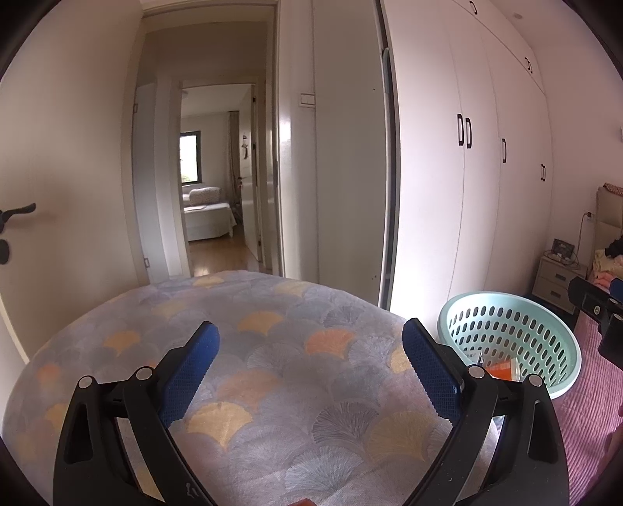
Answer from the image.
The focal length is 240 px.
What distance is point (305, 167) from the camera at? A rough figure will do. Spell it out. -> forty-two inches
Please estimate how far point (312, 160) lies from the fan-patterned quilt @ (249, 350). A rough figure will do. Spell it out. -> forty inches
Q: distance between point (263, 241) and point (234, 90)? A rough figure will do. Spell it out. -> ninety-four inches
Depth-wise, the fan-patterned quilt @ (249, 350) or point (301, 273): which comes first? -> the fan-patterned quilt @ (249, 350)
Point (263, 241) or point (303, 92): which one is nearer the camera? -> point (303, 92)
